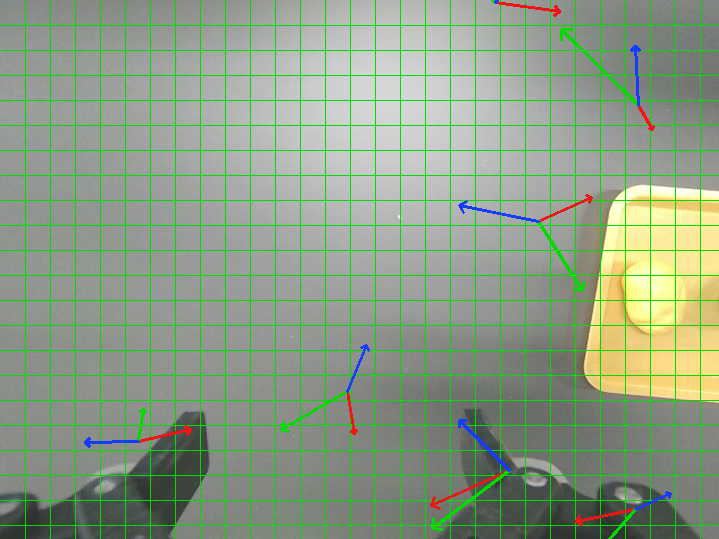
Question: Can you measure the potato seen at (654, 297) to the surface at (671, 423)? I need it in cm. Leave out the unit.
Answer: 19.7

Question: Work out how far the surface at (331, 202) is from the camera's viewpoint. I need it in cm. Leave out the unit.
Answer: 56.4

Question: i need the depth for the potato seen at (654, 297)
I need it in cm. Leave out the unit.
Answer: 52.7

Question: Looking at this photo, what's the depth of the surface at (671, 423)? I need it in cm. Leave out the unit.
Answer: 58.8

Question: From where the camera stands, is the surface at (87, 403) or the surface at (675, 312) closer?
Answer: surface at (675, 312)

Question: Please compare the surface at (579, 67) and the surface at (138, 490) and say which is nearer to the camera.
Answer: surface at (138, 490)

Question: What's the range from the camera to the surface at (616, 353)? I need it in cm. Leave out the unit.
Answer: 57.4

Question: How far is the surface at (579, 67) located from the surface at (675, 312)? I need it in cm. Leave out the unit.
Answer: 32.3

